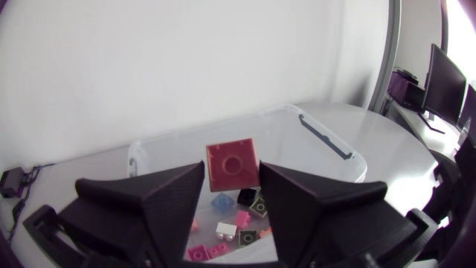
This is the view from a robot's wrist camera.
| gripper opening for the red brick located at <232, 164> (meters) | 0.031 |
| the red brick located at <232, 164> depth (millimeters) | 104 |
